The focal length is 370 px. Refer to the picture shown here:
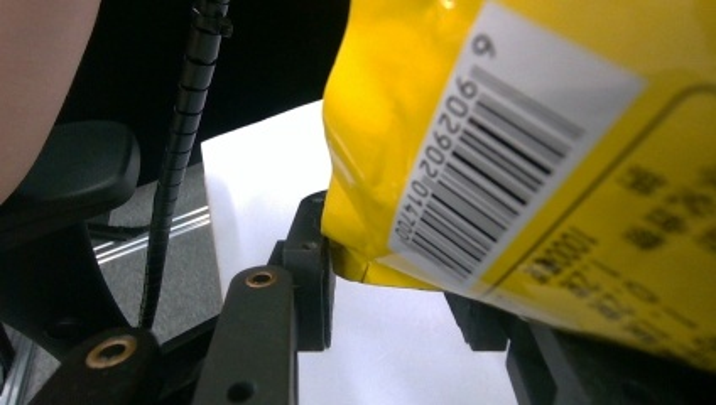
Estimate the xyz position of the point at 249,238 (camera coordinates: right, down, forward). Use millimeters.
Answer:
(-81, 27, 274)

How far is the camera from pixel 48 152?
8.88 inches

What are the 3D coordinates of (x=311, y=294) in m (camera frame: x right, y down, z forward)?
(-0.010, 0.020, 0.080)

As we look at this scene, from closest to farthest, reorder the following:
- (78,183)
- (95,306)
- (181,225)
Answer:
(78,183) < (95,306) < (181,225)

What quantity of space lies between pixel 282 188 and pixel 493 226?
0.259 m

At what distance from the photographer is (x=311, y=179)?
302 mm

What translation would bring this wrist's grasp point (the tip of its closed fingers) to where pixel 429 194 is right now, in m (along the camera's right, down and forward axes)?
(0.003, -0.008, -0.052)

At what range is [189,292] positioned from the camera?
3.359 ft

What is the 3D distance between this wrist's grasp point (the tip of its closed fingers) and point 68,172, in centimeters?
20.6

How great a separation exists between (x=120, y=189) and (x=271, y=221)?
0.331 feet

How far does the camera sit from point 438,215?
61 mm

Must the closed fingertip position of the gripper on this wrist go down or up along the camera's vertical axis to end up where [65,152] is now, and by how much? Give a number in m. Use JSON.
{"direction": "up", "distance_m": 0.037}

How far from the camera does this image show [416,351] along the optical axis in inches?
7.97

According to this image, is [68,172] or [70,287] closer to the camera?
[68,172]

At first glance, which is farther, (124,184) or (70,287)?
(70,287)

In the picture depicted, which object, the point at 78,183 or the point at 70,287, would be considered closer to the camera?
the point at 78,183

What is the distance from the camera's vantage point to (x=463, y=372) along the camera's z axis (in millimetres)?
191

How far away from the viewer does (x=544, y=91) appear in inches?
1.71

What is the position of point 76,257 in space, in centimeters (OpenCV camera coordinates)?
(-20.2, 4.0, 26.2)

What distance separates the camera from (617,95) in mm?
40

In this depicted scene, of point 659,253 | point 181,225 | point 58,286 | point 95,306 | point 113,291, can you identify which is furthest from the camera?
point 181,225

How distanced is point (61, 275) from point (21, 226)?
79mm

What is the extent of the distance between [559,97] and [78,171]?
256mm

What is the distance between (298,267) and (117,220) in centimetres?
135.6

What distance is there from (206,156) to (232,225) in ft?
0.311

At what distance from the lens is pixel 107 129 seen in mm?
248

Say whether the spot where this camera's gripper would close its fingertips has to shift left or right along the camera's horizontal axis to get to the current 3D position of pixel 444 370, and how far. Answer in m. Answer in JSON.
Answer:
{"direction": "right", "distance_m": 0.038}
